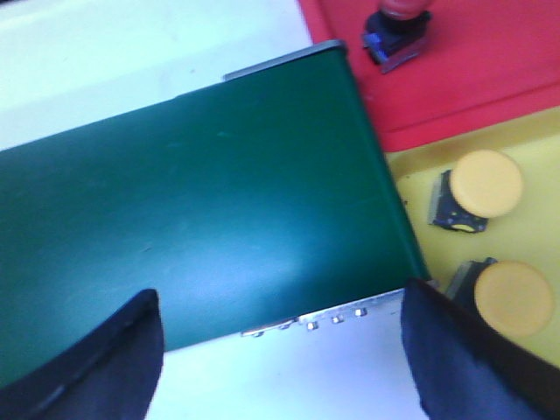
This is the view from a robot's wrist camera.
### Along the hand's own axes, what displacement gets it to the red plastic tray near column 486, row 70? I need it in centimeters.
Right 15.3 centimeters, up 4.7 centimeters, forward 24.4 centimeters.

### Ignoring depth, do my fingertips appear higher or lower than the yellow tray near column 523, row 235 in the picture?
Lower.

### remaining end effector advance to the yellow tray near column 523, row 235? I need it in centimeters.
17.7 centimeters.

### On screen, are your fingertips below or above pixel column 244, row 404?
Above.

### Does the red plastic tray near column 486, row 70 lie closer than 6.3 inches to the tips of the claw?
No.

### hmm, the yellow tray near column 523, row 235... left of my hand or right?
Right.

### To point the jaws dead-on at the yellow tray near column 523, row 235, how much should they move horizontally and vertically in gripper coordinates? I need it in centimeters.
Right 16.6 centimeters, down 5.8 centimeters.

